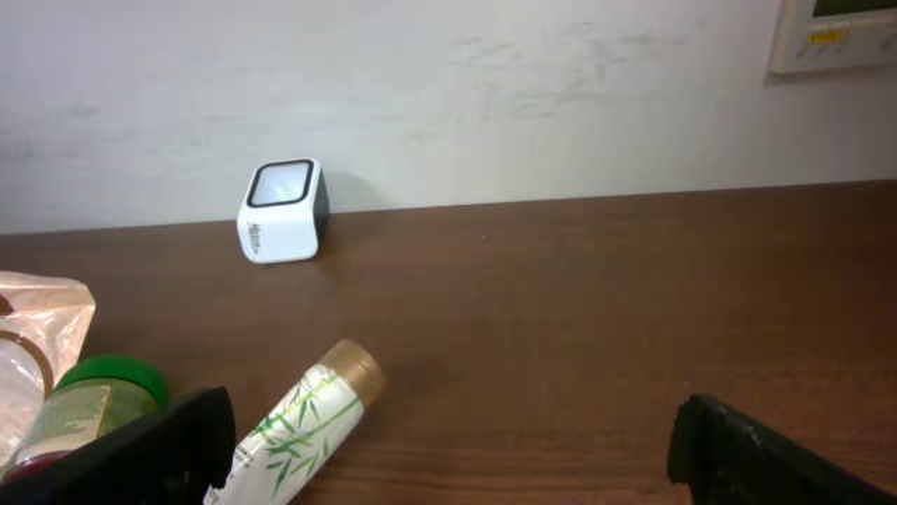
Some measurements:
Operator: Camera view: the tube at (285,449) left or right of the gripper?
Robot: left
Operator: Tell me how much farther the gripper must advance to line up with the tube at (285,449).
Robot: around 4.6 inches
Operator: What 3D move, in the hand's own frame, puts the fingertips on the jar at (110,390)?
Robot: left: 8.2 inches, down: 4.9 inches, forward: 5.7 inches
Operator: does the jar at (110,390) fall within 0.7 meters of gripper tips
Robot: yes
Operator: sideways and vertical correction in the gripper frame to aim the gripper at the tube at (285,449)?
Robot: left: 3.6 inches, down: 5.5 inches
